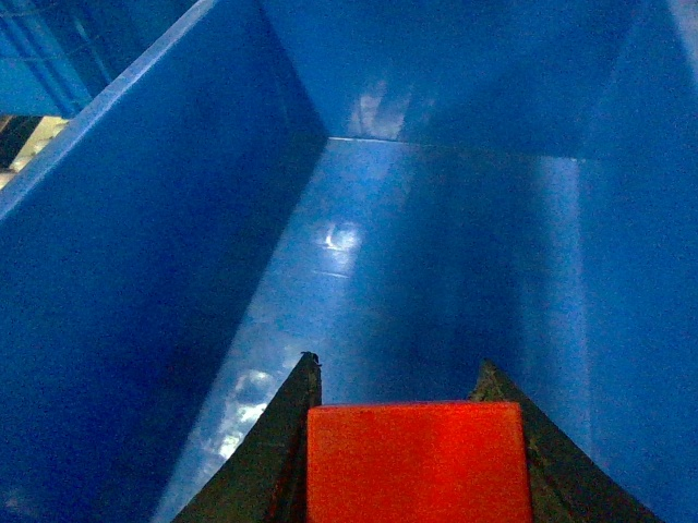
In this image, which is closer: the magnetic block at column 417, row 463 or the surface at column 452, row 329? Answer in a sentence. Weighing the magnetic block at column 417, row 463 against the surface at column 452, row 329 for camera distance, the nearer is the magnetic block at column 417, row 463.
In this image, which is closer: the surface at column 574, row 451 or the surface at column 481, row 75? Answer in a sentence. Weighing the surface at column 574, row 451 against the surface at column 481, row 75 for camera distance, the nearer is the surface at column 574, row 451.
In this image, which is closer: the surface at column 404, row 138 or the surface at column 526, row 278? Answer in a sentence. Weighing the surface at column 404, row 138 against the surface at column 526, row 278 for camera distance, the nearer is the surface at column 526, row 278.
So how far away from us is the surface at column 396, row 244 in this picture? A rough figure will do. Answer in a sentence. The distance from the camera to the surface at column 396, row 244 is 0.39 m.
